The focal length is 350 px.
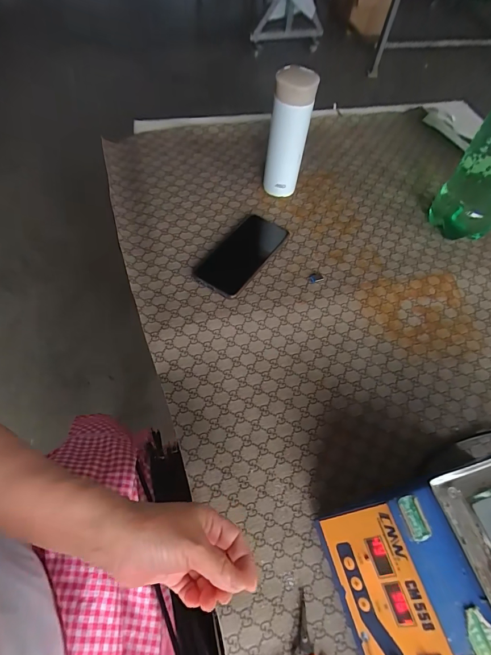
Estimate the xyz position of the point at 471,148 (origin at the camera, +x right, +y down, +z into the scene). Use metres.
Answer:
(0.318, -0.251, 0.493)

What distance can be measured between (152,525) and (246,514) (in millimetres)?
153

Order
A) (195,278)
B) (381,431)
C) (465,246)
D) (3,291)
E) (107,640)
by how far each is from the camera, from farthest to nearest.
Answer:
(3,291), (465,246), (195,278), (381,431), (107,640)

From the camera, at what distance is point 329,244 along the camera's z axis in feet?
1.910

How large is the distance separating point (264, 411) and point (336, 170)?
0.511 m

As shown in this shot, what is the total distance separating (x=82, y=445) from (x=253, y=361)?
261 millimetres

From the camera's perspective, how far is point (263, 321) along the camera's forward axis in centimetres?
49.6

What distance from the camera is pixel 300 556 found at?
36.7cm

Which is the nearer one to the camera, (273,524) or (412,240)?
(273,524)

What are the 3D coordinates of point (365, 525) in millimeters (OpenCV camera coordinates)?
(112, 184, 326)

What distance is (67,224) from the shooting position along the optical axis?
4.397 feet

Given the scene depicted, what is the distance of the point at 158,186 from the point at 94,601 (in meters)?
0.604

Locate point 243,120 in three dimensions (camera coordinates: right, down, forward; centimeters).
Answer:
(-0.5, -49.6, 84.2)

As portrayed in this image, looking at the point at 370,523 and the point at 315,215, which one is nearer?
the point at 370,523

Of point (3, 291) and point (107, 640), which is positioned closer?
point (107, 640)

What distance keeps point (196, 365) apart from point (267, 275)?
180 millimetres

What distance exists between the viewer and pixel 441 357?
0.492 m

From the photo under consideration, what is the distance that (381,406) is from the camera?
45.3 centimetres

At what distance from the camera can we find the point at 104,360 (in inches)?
49.72

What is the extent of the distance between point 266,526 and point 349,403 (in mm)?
177

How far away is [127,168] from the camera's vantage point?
26.94 inches

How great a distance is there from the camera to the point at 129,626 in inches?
14.20

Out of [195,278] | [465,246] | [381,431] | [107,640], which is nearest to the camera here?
[107,640]
